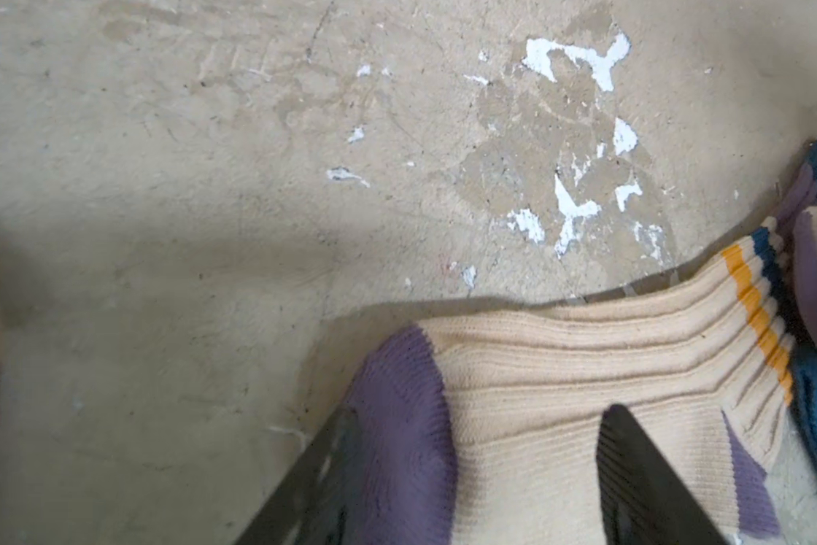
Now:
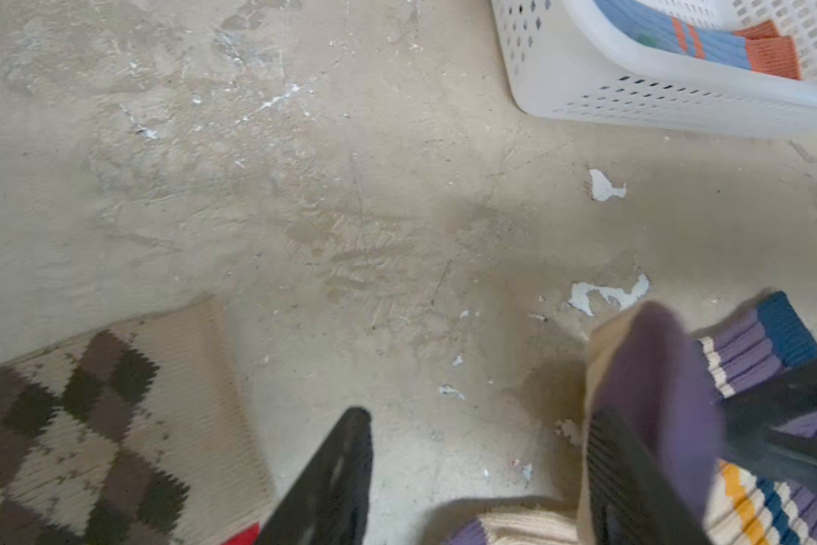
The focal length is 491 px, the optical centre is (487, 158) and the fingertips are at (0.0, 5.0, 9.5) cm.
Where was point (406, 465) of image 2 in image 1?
[276, 279]
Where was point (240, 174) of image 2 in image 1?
out of view
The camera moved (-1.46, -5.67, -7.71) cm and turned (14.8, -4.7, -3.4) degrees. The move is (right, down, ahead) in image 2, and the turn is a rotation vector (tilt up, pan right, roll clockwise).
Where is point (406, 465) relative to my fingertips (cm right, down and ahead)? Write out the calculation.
Match in image 1: (276, 279)
Lens distortion: small
With the camera's turn undone = (276, 279) rotated by (-14.8, 4.7, 3.4) degrees = (293, 406)
Parallax in x = 293 - 406 = -113 px
Pixels from centre = 293 - 487 = -194 px
Depth = (focal length × move right - pixels from centre × move ahead) / parallax = (491 × (-1.46) - (-194) × (-7.71)) / (-113) = (-716.86 - 1495.74) / (-113) = -2212.6 / (-113) = 19.6 cm
Right of the camera ≈ -3.2 cm
Down from the camera ≈ 11.5 cm
From the fingertips = (right, down, depth) - fingertips = (-3.2, 11.5, 19.6) - (0.0, 5.0, 9.5) = (-3.2, 6.5, 10.1) cm
Between the fingers? no
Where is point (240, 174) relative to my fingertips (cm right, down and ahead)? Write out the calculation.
Match in image 1: out of view, so can't triangulate
Depth by eye ≈ 21.3 cm
Right of the camera = (x - centre x) × depth / focal length = (240 - 487) × 21.3 / 491 = -10.7 cm
Down from the camera = (y - centre y) × depth / focal length = (174 - 158) × 21.3 / 491 = 0.7 cm
From the fingertips = (right, down, depth) - fingertips = (-10.7, 0.7, 21.3) - (0.0, 5.0, 9.5) = (-10.7, -4.3, 11.8) cm
Between the fingers? no
